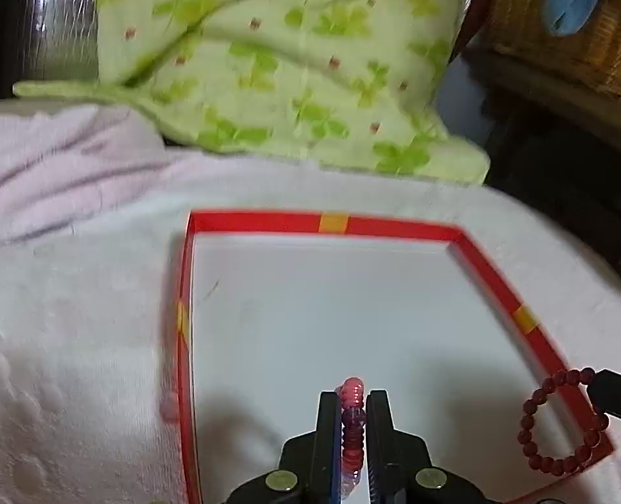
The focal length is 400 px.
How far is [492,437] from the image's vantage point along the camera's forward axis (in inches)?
8.46

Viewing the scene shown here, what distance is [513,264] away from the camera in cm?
43.1

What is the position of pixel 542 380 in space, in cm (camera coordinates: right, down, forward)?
(18.6, 10.0, 26.6)

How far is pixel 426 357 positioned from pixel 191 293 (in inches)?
6.88

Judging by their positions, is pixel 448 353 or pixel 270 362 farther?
pixel 448 353

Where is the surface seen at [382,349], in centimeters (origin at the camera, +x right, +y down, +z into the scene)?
(4.9, 6.7, 26.4)

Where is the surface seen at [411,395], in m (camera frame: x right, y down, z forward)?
(0.064, 0.091, 0.235)

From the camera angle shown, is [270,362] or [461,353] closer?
[270,362]

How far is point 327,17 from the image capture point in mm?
693

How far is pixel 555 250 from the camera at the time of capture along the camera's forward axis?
0.509m

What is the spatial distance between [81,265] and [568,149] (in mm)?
1115

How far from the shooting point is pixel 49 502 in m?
0.139

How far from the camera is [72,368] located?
208 mm

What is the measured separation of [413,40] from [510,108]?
39.3cm

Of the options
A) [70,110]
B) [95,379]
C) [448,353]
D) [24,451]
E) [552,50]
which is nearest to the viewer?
[24,451]

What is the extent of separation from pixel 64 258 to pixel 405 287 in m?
0.301

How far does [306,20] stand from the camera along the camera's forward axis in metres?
0.679

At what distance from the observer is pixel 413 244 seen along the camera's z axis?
38.6 centimetres

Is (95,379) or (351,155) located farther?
(351,155)

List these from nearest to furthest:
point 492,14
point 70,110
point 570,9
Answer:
point 70,110 < point 570,9 < point 492,14

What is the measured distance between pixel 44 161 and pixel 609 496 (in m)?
0.581

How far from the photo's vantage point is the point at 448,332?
0.292 metres

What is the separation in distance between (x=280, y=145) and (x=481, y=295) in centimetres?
35.6
